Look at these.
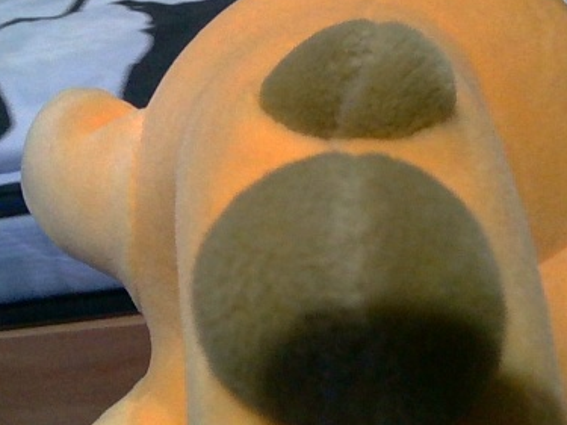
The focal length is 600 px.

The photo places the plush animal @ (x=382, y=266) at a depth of 7.0 centimeters.
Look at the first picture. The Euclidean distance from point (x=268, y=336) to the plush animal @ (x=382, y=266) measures 1.6 centimeters.
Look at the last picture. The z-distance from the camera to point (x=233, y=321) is 7.4 centimeters.
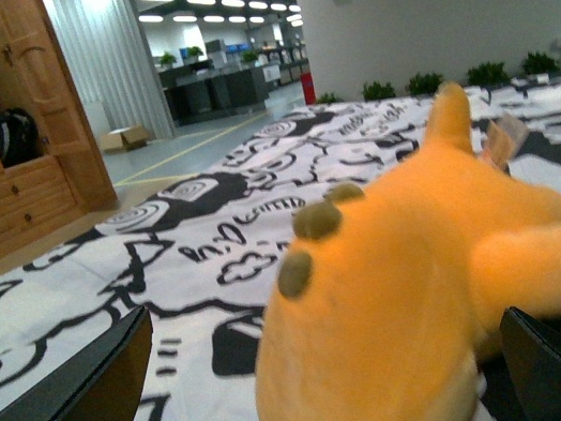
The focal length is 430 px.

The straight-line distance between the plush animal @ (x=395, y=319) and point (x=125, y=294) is 35.6 centimeters.
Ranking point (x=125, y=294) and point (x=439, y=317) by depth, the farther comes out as point (x=125, y=294).
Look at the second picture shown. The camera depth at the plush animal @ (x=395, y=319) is 16.7 centimeters.
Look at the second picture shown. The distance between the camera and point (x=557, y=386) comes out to 8.1 centimeters.
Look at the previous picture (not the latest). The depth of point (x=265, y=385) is 7.3 centimeters.
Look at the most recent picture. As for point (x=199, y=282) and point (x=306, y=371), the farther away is point (x=199, y=282).
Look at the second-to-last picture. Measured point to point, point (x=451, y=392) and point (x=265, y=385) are 2.2 centimeters apart.
